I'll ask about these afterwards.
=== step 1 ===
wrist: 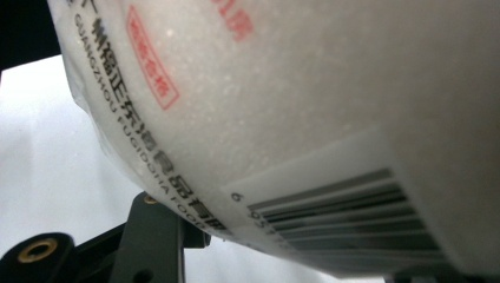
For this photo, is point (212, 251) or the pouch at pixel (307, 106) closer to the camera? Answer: the pouch at pixel (307, 106)
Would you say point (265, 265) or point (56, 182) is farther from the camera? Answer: point (56, 182)
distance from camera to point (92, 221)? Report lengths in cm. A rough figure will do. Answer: 15 centimetres
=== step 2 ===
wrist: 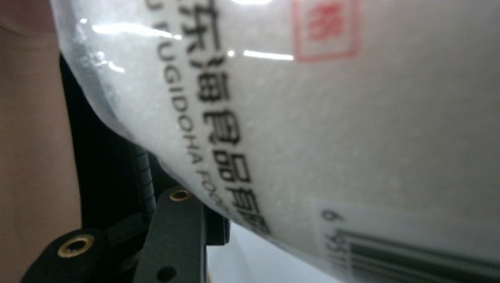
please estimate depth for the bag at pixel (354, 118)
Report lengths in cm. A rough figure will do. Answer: 4 centimetres
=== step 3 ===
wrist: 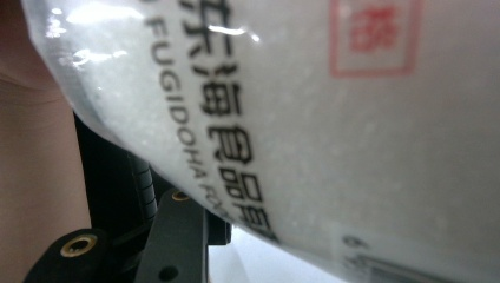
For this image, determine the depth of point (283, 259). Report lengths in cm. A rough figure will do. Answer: 25 centimetres
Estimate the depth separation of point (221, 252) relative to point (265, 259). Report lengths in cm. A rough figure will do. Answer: 4 centimetres
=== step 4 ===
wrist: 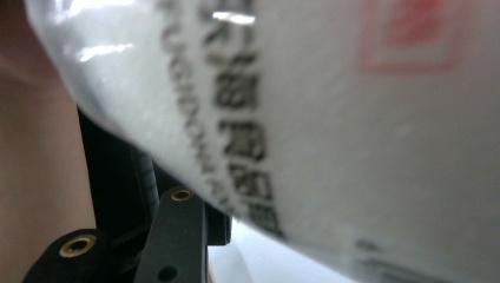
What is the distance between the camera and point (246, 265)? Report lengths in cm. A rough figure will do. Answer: 27 centimetres
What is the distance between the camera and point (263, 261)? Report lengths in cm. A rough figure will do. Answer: 27 centimetres
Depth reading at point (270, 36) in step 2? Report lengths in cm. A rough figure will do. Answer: 4 centimetres
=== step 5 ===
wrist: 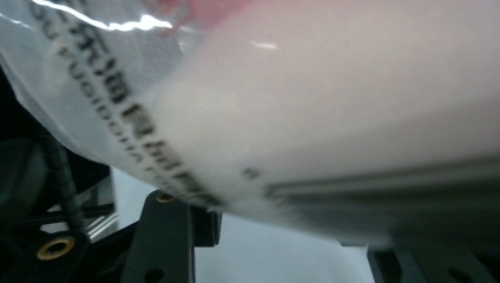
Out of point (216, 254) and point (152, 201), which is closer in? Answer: point (152, 201)
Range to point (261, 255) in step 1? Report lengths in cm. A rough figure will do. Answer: 13 centimetres
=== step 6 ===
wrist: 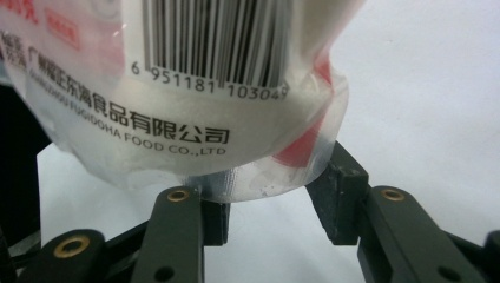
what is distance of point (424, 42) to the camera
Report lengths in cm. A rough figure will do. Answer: 21 centimetres
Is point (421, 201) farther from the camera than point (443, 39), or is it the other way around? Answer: point (443, 39)
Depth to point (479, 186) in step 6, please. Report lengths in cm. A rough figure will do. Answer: 13 centimetres
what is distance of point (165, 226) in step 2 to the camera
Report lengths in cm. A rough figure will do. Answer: 8 centimetres
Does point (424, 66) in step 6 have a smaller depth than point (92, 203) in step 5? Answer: yes
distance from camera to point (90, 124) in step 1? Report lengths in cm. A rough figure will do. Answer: 21 centimetres
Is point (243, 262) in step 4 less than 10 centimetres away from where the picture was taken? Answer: no
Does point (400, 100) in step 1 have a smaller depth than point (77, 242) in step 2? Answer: yes
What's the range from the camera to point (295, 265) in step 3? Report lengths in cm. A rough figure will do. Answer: 24 centimetres
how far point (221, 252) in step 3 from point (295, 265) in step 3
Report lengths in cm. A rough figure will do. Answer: 10 centimetres
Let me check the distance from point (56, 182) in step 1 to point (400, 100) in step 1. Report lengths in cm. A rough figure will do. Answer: 21 centimetres
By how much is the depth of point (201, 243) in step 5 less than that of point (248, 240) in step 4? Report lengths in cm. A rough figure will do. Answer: 23 centimetres
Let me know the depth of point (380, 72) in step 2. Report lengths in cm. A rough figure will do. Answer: 4 centimetres
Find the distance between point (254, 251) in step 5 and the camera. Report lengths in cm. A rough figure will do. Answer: 15 centimetres
